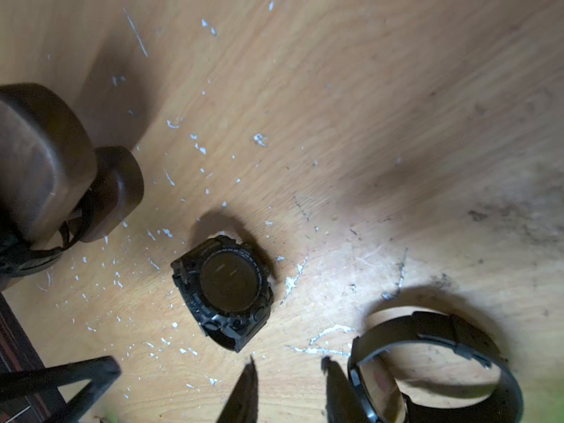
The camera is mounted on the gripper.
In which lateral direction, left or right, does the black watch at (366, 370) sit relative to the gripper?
Right.
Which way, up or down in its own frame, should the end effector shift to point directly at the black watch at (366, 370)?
Down.
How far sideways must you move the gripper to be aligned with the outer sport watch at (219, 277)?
Left: 1.6 in.
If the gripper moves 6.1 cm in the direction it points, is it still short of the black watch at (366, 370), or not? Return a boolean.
False
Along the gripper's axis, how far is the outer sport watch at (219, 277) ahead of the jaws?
Roughly 2.5 in.
